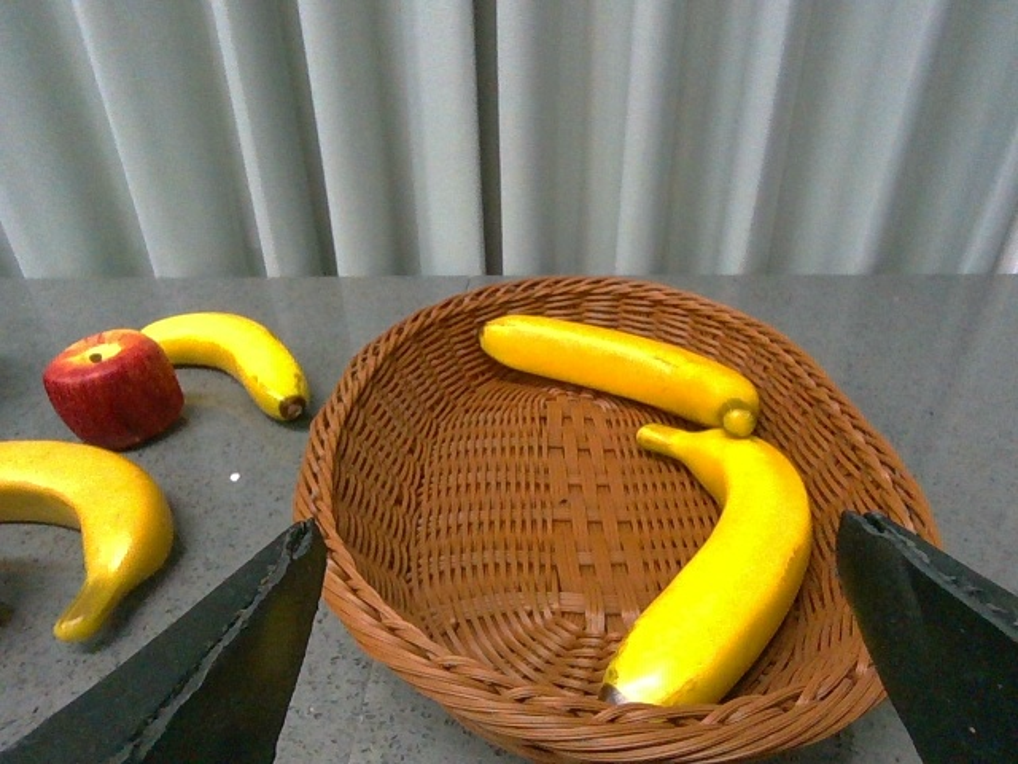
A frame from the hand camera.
<question>What distance is there between the long banana at pixel (x=644, y=370) and the red-and-yellow apple at pixel (x=112, y=385)?</question>
<answer>Around 31.4 centimetres</answer>
